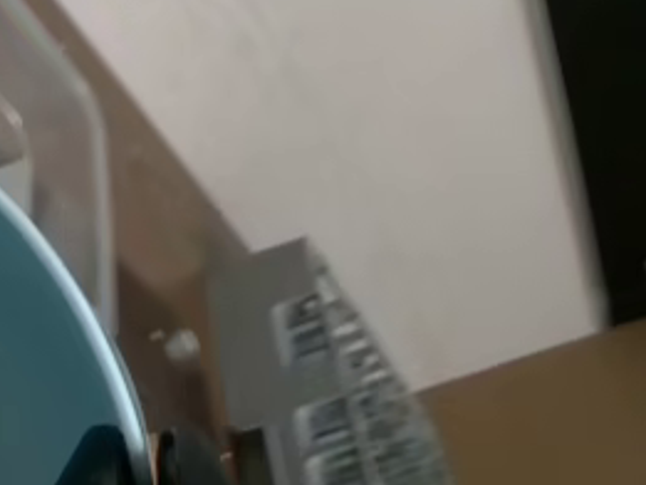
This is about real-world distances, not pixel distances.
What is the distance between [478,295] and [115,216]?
688 millimetres

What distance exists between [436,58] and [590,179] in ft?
1.097

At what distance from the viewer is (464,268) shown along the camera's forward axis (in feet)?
3.608

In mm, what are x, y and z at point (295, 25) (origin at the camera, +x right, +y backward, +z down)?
(-25, -713, -192)

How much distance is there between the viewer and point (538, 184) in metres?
0.999

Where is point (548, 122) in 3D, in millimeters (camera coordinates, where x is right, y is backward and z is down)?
(232, -918, -130)

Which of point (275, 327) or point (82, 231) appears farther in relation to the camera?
point (275, 327)

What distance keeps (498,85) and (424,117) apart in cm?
7.8

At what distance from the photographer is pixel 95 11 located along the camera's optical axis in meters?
0.641

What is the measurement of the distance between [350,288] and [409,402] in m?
0.153

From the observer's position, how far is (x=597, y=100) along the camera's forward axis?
0.934m

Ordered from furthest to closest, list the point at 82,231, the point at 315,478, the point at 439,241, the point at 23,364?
the point at 439,241 > the point at 315,478 > the point at 82,231 > the point at 23,364

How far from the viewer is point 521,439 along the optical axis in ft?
4.171

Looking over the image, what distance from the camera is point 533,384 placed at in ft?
4.300

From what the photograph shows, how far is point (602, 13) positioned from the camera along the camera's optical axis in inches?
32.88

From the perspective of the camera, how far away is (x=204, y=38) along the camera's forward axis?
69.4cm

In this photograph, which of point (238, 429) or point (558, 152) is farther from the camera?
point (558, 152)

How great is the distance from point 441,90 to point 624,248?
475 millimetres

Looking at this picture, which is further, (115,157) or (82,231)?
(115,157)

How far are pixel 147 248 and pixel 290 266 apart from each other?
0.147m

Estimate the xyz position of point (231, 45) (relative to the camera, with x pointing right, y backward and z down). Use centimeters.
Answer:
(-8.2, -71.0, -17.6)

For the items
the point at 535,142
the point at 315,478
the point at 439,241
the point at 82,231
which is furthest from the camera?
the point at 439,241

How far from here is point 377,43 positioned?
2.484ft
